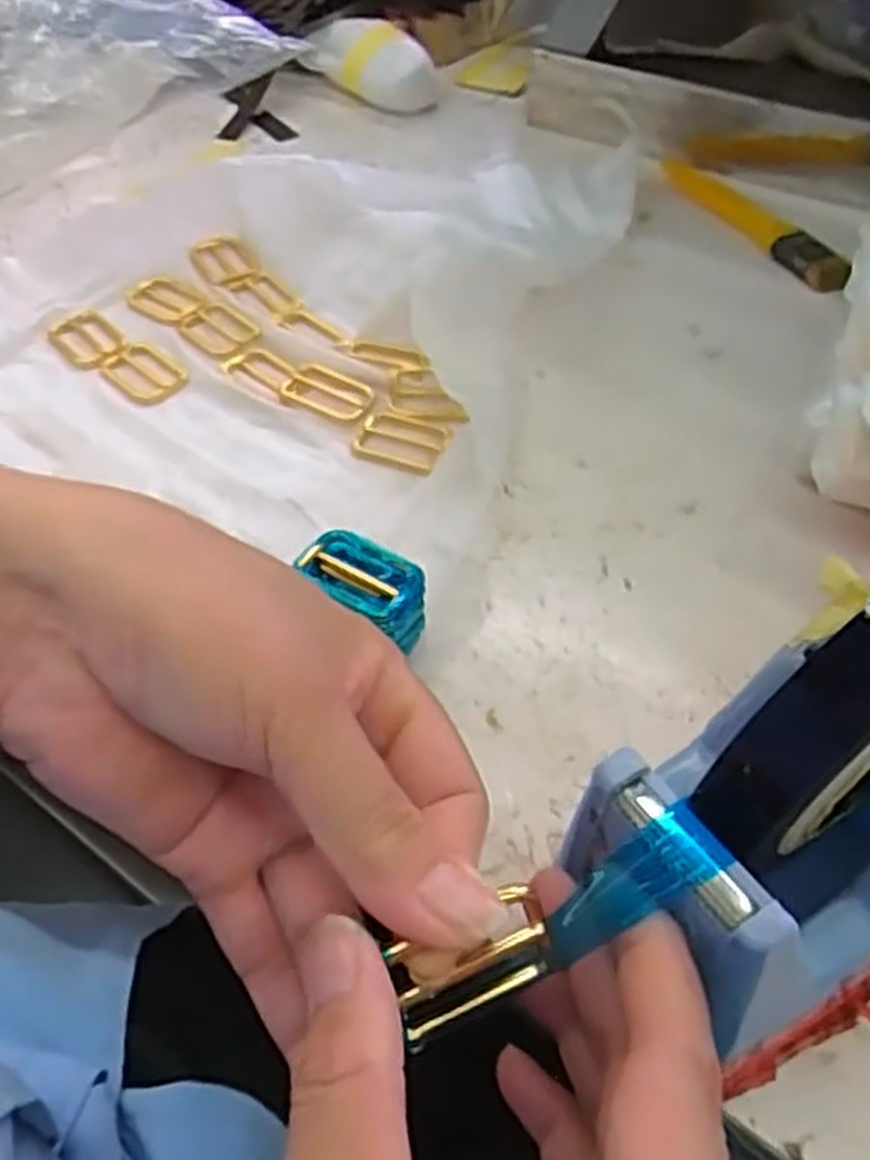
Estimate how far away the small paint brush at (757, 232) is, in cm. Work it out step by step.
Edges: (660, 162), (845, 285)
True size parallel to the image plane ~ 12.5 cm
Size in the image = sqrt((845 - 660)**2 + (285 - 162)**2) = 222 px
Focal length ~ 970 px
Depth = focal length * true size / size in the image = 970 * 12.5 / 222 = 54.6 cm
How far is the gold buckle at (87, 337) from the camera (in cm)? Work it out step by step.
Edges: (66, 318), (107, 363)
True size parallel to the image plane ~ 3.3 cm
Size in the image = sqrt((107 - 66)**2 + (363 - 318)**2) = 61 px
Depth = focal length * true size / size in the image = 970 * 3.3 / 61 = 52.5 cm
